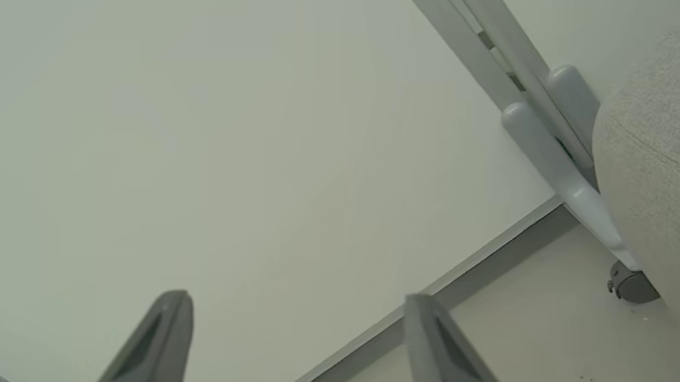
Find the depth of pixel (x=201, y=241). (in metres)
approximately 0.815 m
how far away is pixel (x=615, y=152) from the camera in this shot
(in metres)
approximately 0.431 m
What's the z-distance of pixel (x=587, y=251) from the camera? (in metres)
approximately 0.805 m
Pixel (x=116, y=206): more than 0.4 m from the lens or not?
yep
Tell me how far into the scene pixel (x=365, y=4) sits, measured from the camera. (in metres)
approximately 0.703 m
